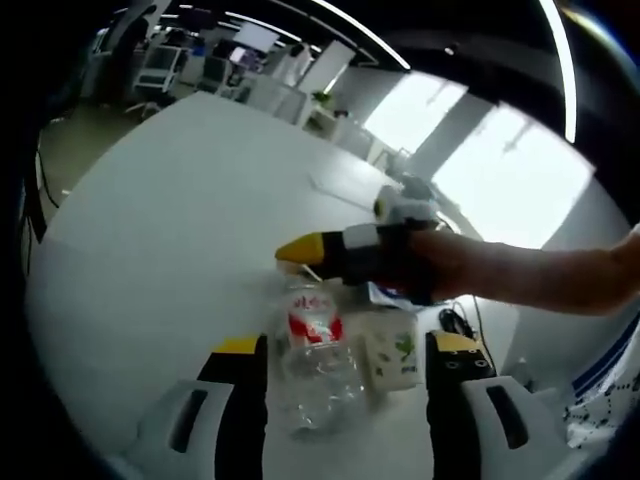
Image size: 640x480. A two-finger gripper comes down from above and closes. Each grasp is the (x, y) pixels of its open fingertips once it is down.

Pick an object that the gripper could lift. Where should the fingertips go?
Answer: [[271, 330], [358, 373]]

